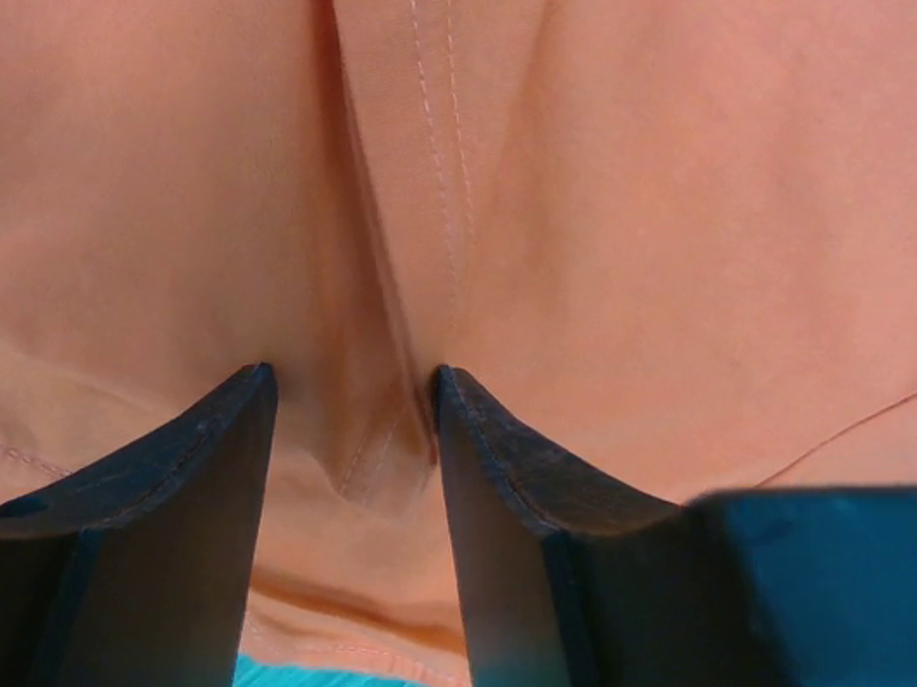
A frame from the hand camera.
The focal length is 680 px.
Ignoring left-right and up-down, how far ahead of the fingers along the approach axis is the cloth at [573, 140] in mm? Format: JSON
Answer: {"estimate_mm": 30}
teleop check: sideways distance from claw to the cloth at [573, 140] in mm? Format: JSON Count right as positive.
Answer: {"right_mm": 45}
